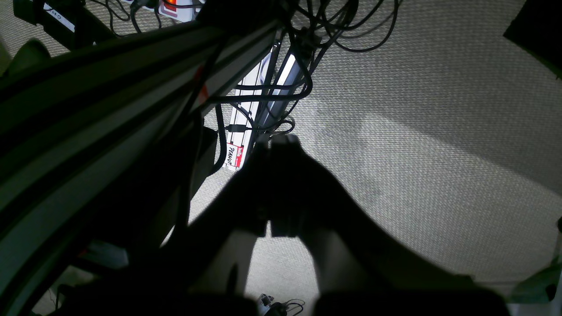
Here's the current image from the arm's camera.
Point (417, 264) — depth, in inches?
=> Somewhere near 2.1 in.
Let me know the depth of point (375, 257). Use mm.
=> 55 mm or so.
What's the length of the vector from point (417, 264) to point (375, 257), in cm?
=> Looks like 0.9 cm.
